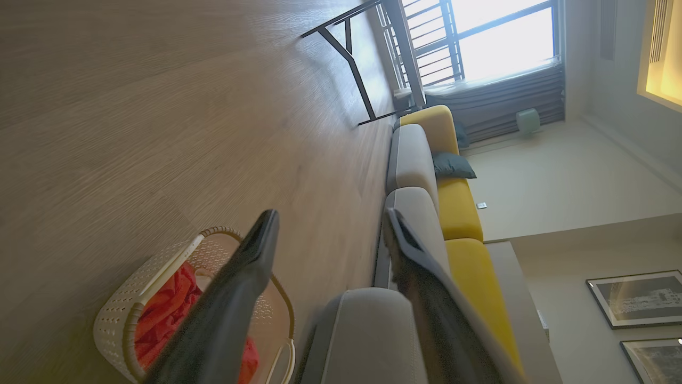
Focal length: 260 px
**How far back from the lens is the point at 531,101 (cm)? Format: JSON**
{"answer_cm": 315.7}

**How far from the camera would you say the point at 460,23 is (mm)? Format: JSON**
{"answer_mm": 3093}

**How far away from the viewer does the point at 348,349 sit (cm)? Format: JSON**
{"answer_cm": 66.5}

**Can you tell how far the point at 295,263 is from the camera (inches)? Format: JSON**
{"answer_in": 32.8}

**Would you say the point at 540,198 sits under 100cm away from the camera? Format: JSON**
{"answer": false}

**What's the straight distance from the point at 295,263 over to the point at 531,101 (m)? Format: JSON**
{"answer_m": 3.650}

